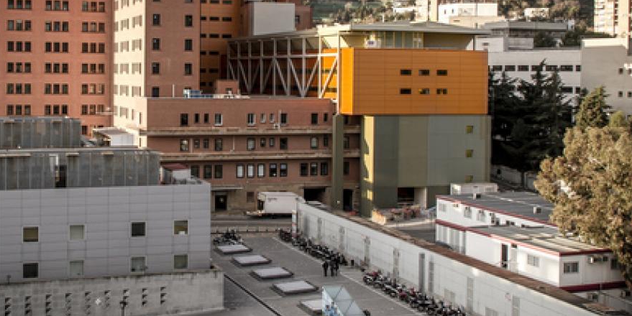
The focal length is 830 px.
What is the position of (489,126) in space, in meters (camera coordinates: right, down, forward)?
(16.35, -3.04, 80.01)

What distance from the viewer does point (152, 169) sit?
44.2 metres

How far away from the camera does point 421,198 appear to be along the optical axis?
258 ft

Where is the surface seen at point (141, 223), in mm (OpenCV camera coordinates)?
(-8998, 3395, 42513)

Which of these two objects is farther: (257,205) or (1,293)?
(257,205)

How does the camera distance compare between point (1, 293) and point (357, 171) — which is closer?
point (1, 293)

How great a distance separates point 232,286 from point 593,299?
66.1 ft

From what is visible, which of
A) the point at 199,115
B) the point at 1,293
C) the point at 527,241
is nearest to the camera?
the point at 1,293

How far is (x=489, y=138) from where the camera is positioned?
8009cm

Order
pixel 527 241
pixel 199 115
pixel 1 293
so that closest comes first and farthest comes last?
pixel 1 293, pixel 527 241, pixel 199 115

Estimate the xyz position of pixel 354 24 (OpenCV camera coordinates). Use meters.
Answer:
(3.43, -12.04, 75.36)

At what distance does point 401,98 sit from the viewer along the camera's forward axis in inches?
3022

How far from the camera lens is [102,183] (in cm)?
4305

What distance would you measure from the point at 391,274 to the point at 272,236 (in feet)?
56.5

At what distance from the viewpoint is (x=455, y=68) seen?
258ft

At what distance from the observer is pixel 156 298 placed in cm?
4264

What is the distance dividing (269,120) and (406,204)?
49.2 feet

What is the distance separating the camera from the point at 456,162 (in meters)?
79.1

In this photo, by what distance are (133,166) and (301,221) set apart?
74.4 ft

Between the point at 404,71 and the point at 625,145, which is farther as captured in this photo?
the point at 404,71

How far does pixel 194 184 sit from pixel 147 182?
2.53m

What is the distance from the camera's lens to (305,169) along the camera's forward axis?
78.5m

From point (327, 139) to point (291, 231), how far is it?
51.3 ft
